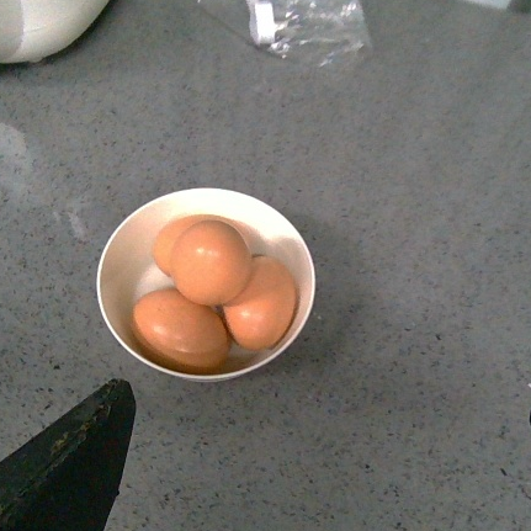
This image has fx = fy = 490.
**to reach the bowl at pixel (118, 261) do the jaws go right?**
no

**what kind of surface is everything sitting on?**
it's a dark grey, speckled surface that looks like a countertop.

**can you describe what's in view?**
a small white bowl holding a few brown eggs sits on a speckled grey surface. there's a crinkly clear plastic item at the top and part of a rounded white object in the top left corner. dark gripper parts poke in at the lower edges.

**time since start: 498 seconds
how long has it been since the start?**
498 seconds

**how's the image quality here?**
it's a bit soft and grainy, but the main things are still easy to make out.

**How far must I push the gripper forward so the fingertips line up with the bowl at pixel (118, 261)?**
17 centimeters from the fingertips.

